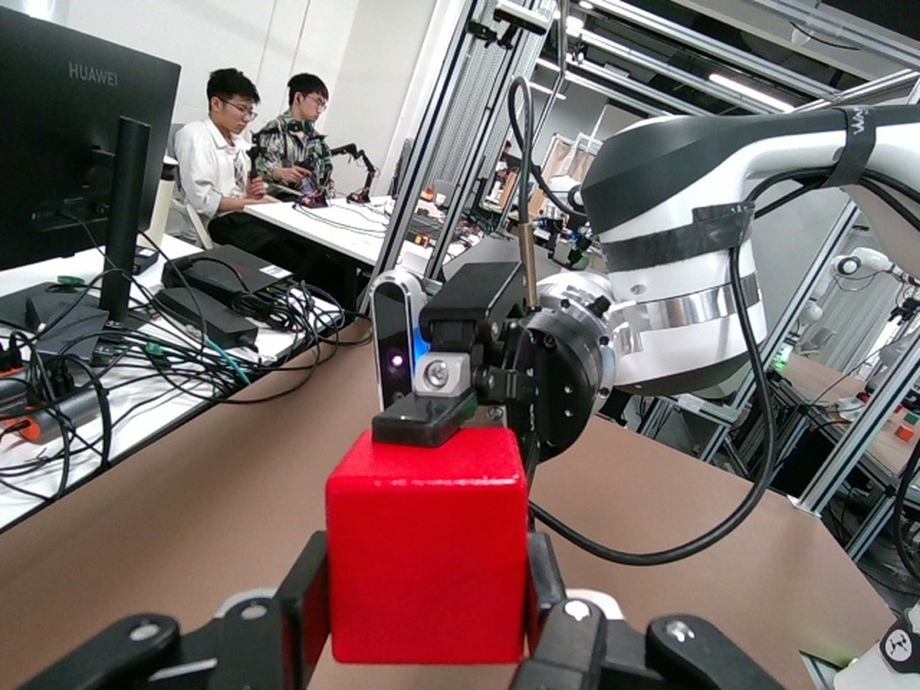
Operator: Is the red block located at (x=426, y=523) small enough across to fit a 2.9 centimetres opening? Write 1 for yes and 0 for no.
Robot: 0
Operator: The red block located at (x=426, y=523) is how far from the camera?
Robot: approx. 13.5 centimetres
